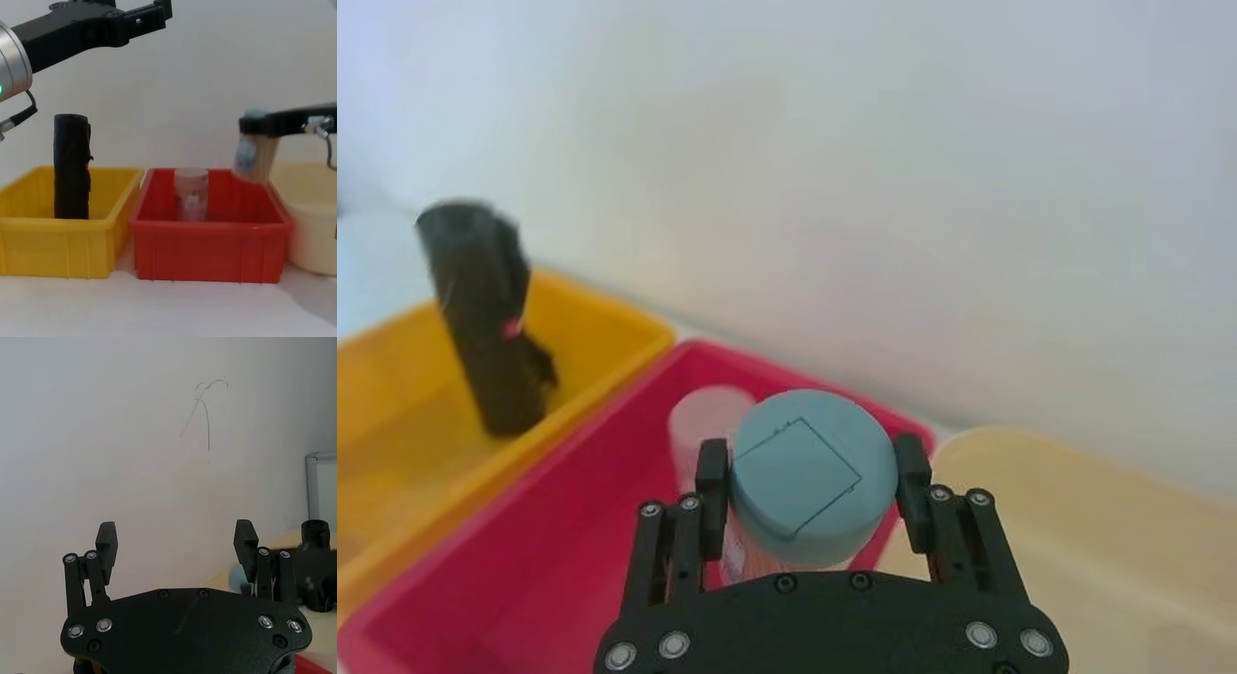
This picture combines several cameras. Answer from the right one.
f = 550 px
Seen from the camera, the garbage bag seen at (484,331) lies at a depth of thirty-four centimetres.
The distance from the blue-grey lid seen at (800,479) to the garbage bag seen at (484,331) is twenty-six centimetres.
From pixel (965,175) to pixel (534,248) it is forty-five centimetres.
